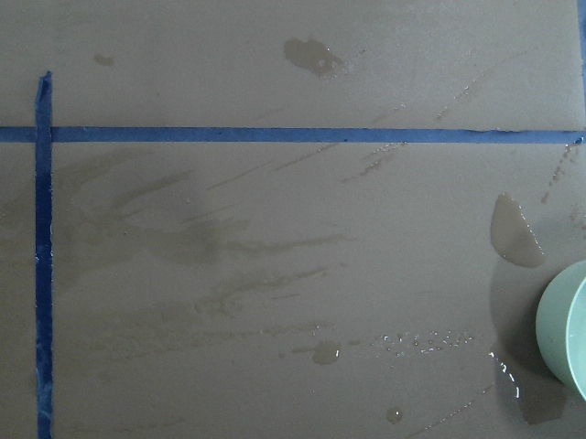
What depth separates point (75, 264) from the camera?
0.274 m

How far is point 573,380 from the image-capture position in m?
0.270

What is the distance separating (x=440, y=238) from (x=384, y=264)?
0.047 metres

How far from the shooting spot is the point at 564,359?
0.275m

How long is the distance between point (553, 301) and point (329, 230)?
16.4cm

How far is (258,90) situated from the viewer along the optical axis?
0.295 metres

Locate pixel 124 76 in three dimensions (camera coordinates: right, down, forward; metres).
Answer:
(-0.112, -0.097, 0.283)

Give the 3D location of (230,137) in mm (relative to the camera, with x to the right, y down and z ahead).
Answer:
(-43, -58, 291)

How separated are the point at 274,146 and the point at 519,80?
19.5cm

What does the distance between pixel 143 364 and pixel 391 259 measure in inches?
7.16

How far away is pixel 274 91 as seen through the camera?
0.296 metres

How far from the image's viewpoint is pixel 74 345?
272 millimetres

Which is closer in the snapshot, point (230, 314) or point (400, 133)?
point (230, 314)

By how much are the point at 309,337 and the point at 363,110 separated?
0.539 feet

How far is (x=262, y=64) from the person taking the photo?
0.296 metres

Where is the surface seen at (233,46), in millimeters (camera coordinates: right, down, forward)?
(-42, -121, 293)

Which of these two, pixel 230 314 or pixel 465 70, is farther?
pixel 465 70

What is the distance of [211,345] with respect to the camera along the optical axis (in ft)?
0.931

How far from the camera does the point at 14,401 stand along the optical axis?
266 mm

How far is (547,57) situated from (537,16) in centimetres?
3.3

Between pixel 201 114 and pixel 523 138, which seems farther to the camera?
pixel 523 138
